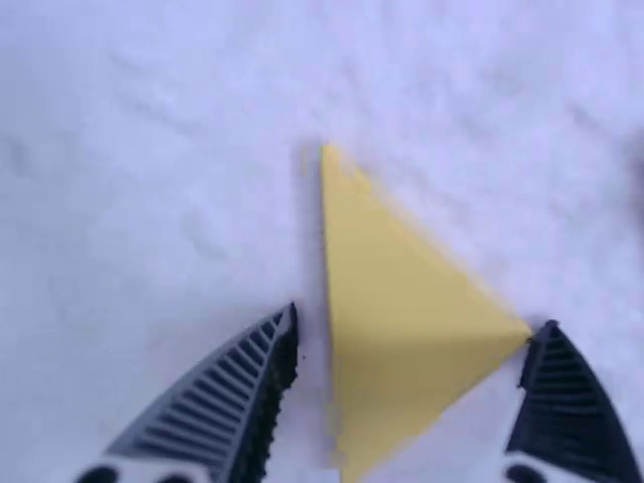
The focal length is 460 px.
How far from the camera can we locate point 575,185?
103 millimetres

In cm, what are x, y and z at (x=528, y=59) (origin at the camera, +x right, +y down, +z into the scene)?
(4.4, -3.6, 9.4)

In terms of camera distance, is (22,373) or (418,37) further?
(22,373)

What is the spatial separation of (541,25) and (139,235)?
9.8cm

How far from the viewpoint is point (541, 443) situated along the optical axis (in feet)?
0.280

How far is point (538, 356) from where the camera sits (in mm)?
103

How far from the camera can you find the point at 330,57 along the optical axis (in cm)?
9.4

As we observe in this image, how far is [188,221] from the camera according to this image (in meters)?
0.108

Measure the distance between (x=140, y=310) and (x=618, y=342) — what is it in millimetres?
122

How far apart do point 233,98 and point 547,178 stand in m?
0.071

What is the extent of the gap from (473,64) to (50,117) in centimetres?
9.0

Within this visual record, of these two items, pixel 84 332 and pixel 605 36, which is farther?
pixel 84 332

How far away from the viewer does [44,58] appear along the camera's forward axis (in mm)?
95

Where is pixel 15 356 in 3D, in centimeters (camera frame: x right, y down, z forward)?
(-7.7, 3.1, 11.9)

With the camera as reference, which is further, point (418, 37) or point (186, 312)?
point (186, 312)

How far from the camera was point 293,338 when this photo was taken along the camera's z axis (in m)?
0.114

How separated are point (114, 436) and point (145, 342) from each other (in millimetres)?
34

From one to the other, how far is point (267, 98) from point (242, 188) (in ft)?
0.069

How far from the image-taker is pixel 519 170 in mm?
102

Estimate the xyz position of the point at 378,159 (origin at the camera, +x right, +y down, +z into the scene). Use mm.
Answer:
(15, -17, 102)

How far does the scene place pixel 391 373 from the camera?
12.2cm
